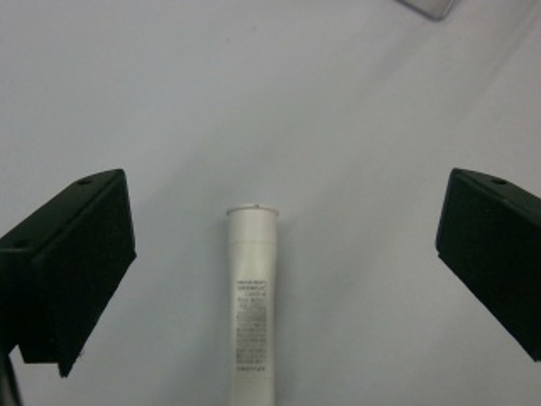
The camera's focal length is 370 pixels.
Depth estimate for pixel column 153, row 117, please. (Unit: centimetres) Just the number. 22.5
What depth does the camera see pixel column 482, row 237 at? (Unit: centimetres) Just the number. 8.5
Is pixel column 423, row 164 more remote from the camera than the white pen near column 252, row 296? yes
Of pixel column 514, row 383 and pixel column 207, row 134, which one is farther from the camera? pixel column 207, row 134
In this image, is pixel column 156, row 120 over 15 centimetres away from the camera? yes
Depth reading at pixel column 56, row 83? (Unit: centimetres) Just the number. 23.4
